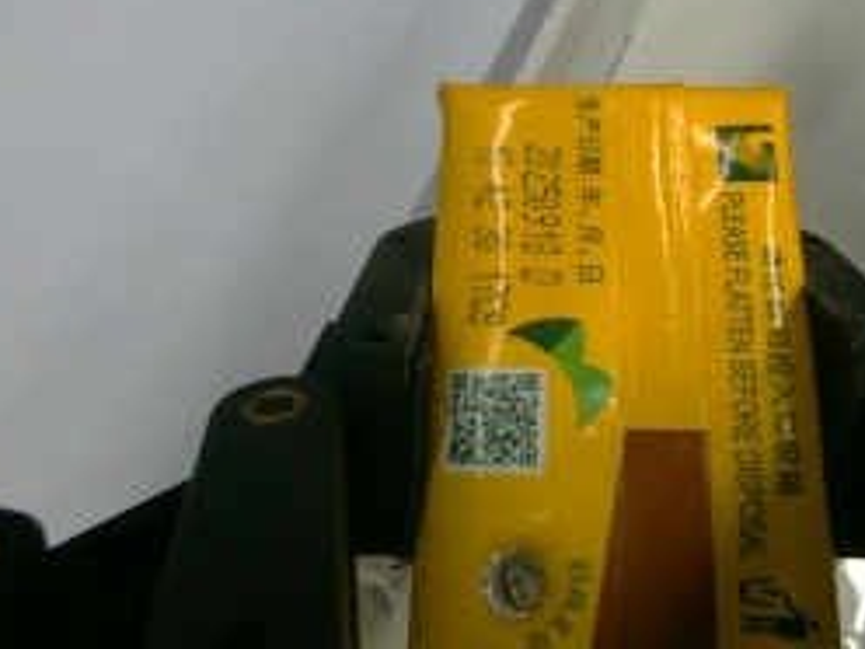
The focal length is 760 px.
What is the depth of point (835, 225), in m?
0.224
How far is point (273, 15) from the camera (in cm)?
25.2
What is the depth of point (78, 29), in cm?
24.8
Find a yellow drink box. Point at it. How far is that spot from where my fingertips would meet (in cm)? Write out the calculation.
Where the fingertips would meet: at (594, 280), depth ~ 11.4 cm
Yellow drink box: at (626, 521), depth ~ 7.4 cm
Ahead = object depth - fingertip depth = 7.4 - 11.4 = -4.0 cm
Right of the fingertips ~ 0.0 cm
Down from the fingertips ~ 2.1 cm
Straight-line distance = sqrt(ahead**2 + right**2 + down**2) = sqrt((-4.0)**2 + 0.0**2 + 2.1**2) = 4.5 cm
